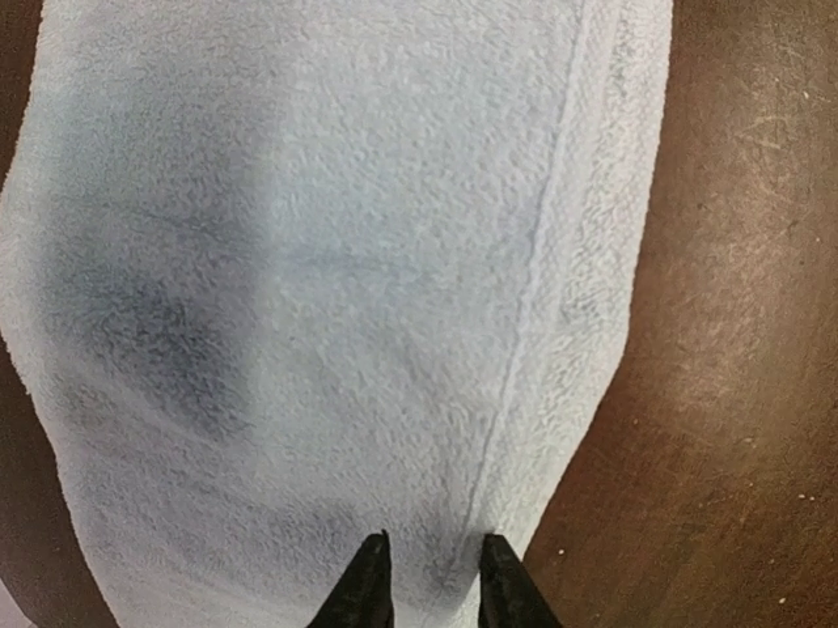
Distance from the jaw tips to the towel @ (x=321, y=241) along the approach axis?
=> The towel @ (x=321, y=241): 0.024 metres.
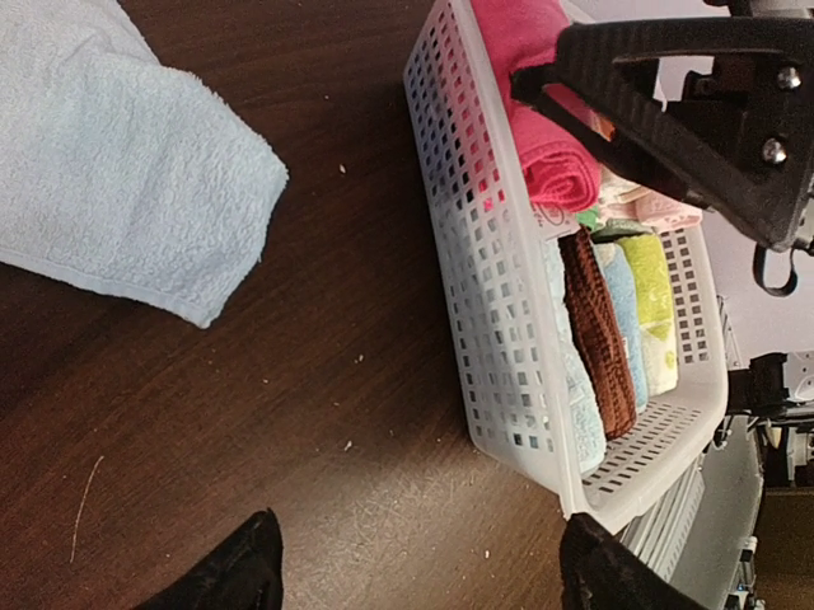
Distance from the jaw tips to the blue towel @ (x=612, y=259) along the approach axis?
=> The blue towel @ (x=612, y=259): 0.221 metres.
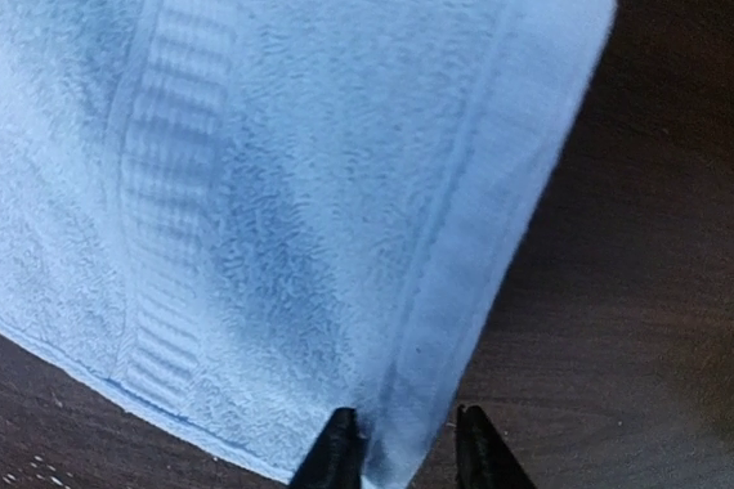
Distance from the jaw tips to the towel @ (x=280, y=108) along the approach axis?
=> The towel @ (x=280, y=108): 0.024 metres.
